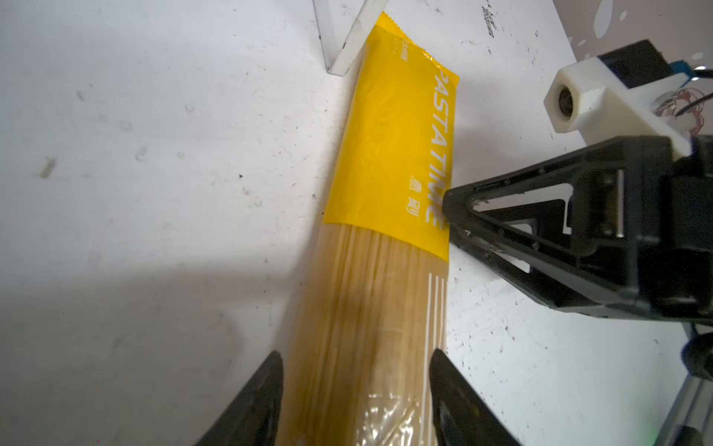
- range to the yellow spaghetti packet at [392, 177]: 5.7 inches.
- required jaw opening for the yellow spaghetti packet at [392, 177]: 3.0 inches.
